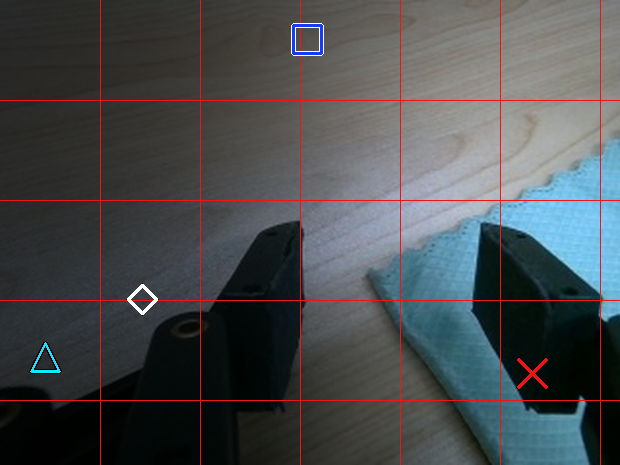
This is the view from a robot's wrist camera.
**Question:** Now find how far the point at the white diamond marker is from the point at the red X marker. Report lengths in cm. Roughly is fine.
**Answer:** 9 centimeters

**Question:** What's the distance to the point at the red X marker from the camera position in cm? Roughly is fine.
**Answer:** 7 centimeters

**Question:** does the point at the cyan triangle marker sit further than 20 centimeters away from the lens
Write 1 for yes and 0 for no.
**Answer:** 0

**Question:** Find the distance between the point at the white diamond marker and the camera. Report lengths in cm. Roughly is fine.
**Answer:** 11 centimeters

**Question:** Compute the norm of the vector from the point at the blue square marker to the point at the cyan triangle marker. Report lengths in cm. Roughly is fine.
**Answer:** 13 centimeters

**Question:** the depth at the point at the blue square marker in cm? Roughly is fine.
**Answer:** 15 centimeters

